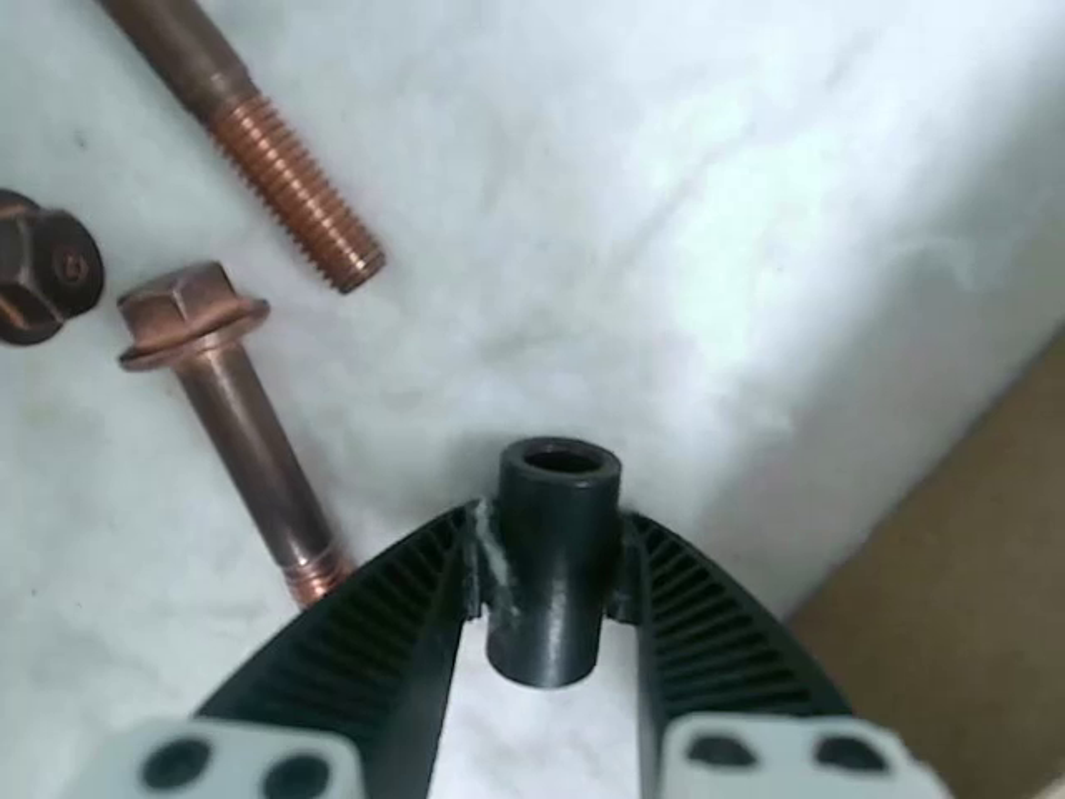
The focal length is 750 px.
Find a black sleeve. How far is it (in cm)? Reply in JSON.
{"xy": [554, 565], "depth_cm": 11.9}
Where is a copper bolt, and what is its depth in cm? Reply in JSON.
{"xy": [233, 408], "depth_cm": 12.3}
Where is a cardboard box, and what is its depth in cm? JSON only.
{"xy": [974, 565], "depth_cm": 11.6}
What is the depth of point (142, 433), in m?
0.14
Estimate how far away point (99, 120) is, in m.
0.12
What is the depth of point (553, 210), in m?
0.12
